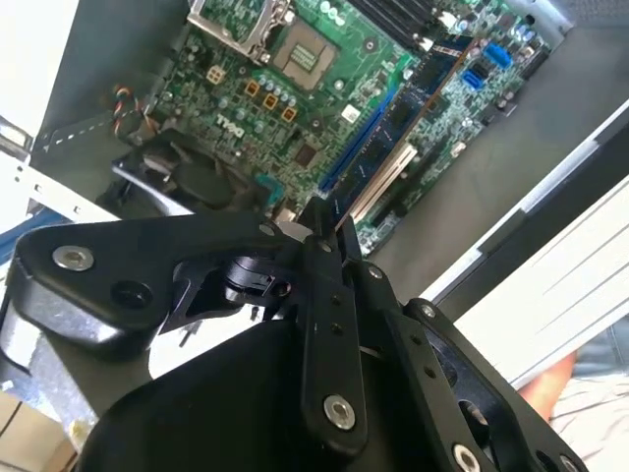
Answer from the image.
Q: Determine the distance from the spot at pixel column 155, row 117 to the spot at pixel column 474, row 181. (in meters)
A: 0.269 meters.
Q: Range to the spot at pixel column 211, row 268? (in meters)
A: 0.096 meters.
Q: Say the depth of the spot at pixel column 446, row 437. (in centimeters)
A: 6.5 centimeters.
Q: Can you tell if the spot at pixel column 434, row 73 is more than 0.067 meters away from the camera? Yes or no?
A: Yes.
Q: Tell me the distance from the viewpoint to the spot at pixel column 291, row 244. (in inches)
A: 4.6 inches.
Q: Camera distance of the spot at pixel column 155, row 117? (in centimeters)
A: 32.9 centimeters.
